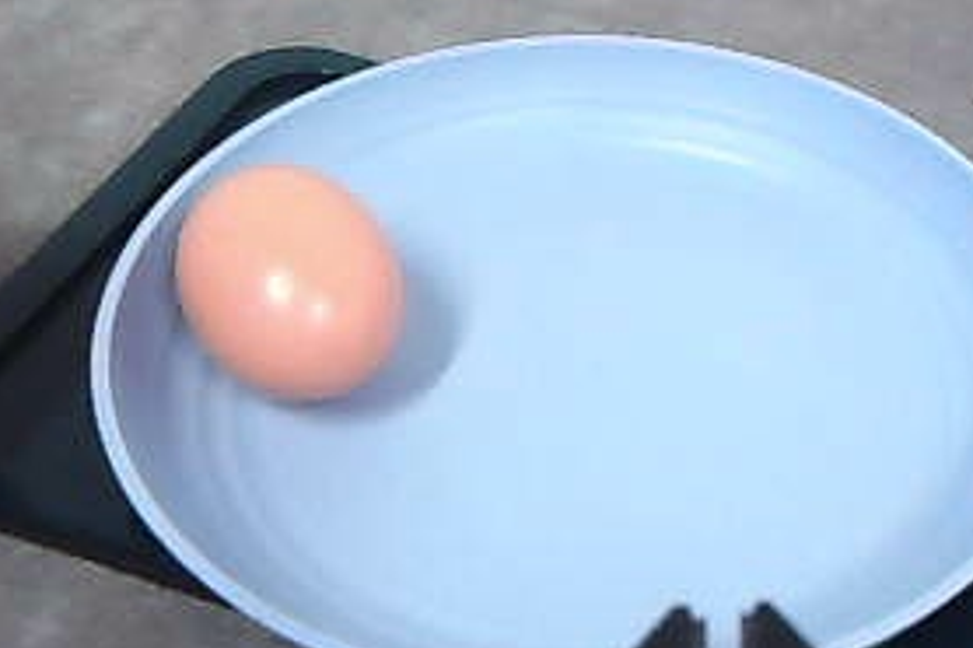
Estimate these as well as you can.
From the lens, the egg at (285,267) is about 30.7 centimeters away.
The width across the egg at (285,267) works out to 4.2 centimeters.
